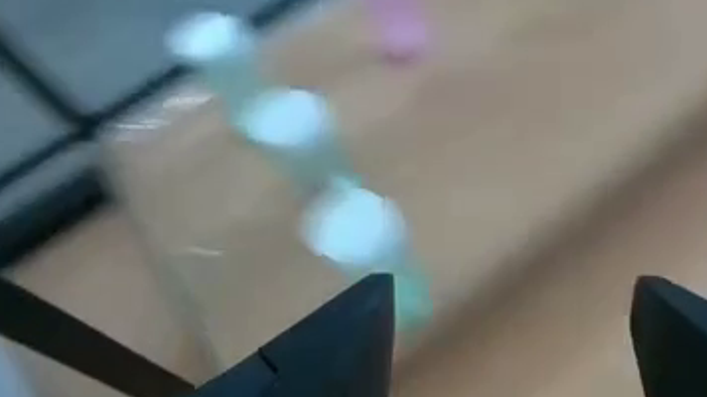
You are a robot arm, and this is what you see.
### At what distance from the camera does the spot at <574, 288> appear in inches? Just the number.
11.1

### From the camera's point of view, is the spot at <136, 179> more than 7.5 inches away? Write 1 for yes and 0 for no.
1

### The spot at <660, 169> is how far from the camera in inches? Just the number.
11.8

